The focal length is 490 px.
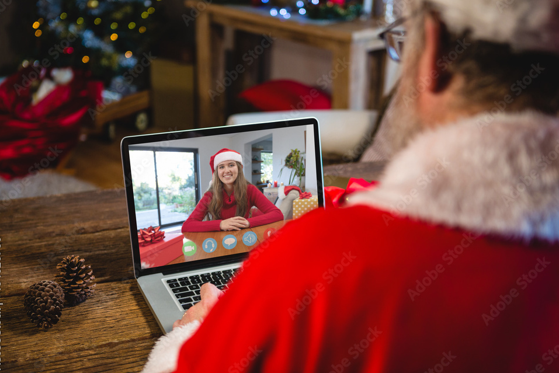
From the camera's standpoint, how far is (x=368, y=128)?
197cm

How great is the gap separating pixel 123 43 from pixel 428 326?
3092 mm

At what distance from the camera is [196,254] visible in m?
0.90

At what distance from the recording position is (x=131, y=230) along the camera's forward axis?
86cm

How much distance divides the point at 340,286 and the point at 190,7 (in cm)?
345

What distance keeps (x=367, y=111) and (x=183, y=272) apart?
4.35ft

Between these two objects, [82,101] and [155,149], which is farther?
[82,101]

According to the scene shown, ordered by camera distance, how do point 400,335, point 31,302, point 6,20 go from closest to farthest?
point 400,335
point 31,302
point 6,20

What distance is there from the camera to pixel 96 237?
999 mm

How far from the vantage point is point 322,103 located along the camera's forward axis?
95.3 inches

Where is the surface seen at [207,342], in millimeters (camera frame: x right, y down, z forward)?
(-74, 159, 501)

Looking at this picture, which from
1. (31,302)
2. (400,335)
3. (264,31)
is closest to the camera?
(400,335)

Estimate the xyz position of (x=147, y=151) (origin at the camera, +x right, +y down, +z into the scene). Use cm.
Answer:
(-23, -6, 87)

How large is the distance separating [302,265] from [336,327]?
61 mm

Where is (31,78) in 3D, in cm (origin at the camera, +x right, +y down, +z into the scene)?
(-136, -59, 269)

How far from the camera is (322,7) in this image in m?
2.47

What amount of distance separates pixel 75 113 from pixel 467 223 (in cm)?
272

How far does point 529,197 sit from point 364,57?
6.65 feet

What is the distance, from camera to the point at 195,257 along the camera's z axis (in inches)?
35.6

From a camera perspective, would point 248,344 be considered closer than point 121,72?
Yes

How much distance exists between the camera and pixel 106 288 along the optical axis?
84 cm

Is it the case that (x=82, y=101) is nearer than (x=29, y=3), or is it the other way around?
(x=82, y=101)

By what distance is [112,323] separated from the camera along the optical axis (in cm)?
76
